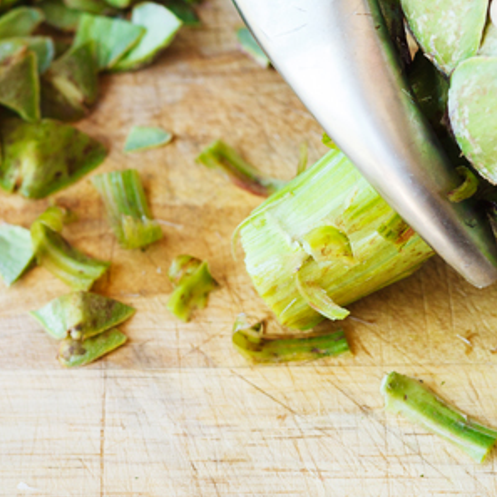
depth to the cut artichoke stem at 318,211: 0.318 metres.
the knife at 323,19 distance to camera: 0.295 metres.
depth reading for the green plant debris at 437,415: 0.312 metres.
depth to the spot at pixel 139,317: 0.330 metres.
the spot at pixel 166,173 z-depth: 0.358 metres.
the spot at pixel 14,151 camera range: 0.355 metres.
